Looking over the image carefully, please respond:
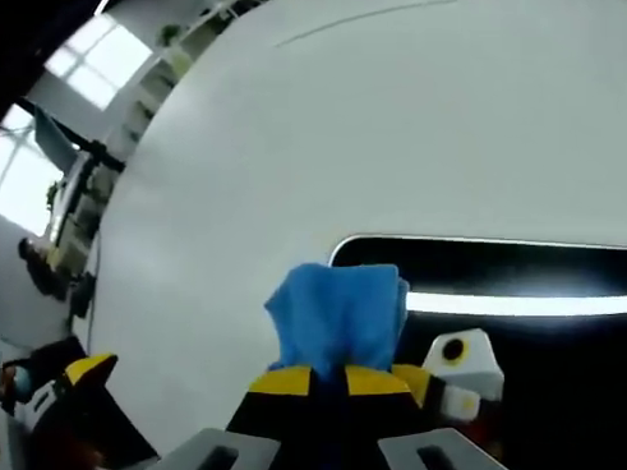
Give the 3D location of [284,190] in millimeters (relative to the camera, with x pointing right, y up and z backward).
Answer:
(-23, 35, -209)

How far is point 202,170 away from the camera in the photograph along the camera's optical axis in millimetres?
296

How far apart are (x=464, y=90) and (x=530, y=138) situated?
0.07 meters

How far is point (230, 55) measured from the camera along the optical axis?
0.50m

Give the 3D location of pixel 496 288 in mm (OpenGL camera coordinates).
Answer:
(89, -25, -107)

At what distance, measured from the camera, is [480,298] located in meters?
0.11

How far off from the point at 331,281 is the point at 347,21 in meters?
0.39

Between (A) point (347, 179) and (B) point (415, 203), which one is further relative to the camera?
(A) point (347, 179)

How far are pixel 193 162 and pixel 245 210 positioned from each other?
15.7 cm

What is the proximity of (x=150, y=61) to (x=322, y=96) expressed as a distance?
521.2 centimetres

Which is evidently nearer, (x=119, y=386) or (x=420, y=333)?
(x=420, y=333)

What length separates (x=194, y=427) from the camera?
16.0 centimetres

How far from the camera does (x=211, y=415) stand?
15.8 centimetres

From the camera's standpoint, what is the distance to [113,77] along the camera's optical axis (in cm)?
297.3

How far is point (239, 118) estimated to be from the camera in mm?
307

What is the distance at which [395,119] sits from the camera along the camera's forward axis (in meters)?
0.18

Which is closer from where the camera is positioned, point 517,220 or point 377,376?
point 377,376
